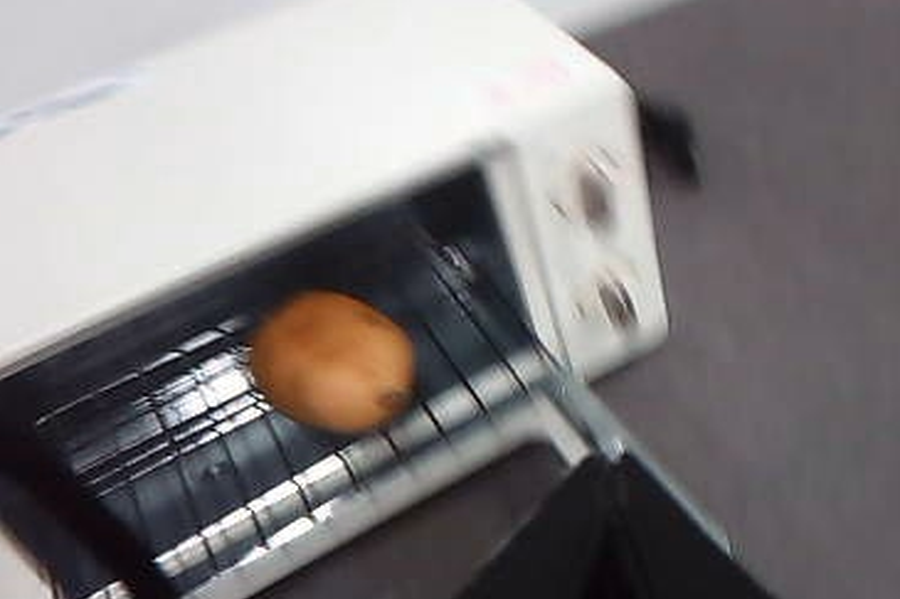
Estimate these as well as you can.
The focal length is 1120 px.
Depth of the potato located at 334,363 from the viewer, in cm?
51.9 cm
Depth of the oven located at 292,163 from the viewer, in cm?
50.9 cm
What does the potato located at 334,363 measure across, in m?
0.075 m
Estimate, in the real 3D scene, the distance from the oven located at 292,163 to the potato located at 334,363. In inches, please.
3.7 in
